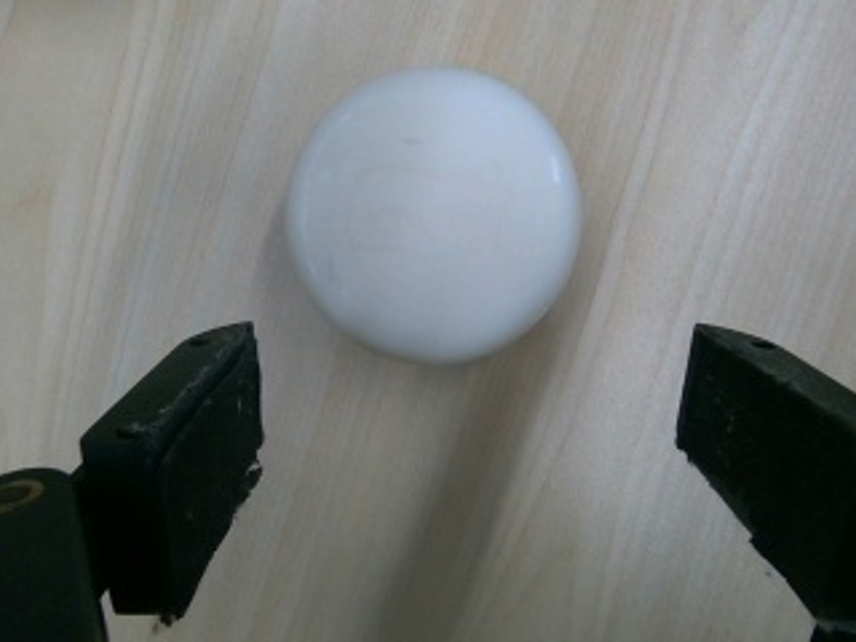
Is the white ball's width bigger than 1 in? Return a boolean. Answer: True
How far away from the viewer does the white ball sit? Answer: 4.7 in.
